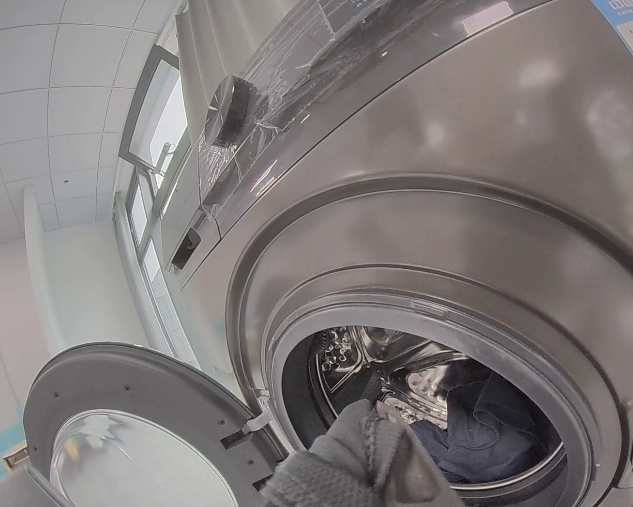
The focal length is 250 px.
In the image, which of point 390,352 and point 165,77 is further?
point 165,77

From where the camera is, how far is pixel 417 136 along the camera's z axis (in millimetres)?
108

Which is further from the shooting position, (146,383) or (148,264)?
(148,264)

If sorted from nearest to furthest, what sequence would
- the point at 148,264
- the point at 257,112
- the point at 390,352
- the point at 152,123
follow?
1. the point at 257,112
2. the point at 390,352
3. the point at 152,123
4. the point at 148,264

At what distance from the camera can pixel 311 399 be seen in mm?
305

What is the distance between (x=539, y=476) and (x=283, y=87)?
411mm

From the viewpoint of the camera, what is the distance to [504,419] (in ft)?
0.803

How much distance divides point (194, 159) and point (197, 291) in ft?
0.549

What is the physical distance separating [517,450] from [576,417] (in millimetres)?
250

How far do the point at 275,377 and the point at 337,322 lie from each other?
13.3 centimetres

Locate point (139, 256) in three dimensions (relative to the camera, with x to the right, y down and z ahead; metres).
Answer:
(-2.509, 0.010, 3.257)

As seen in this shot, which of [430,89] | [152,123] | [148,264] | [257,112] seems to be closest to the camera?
[430,89]

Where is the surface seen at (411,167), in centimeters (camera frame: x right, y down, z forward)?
(4.5, -4.3, 11.5)

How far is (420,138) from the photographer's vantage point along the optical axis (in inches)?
4.23

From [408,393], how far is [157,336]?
142.60 inches

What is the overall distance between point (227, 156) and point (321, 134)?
97 millimetres

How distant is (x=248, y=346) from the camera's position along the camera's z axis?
0.936 feet

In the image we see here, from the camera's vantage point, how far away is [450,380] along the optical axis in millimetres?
431

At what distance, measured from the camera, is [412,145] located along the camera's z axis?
0.111m

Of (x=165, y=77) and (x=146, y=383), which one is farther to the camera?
(x=165, y=77)

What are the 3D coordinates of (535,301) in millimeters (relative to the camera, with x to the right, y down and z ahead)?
(105, 22, 91)

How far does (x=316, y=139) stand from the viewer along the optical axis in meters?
0.146

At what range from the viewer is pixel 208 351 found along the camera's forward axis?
1.237ft
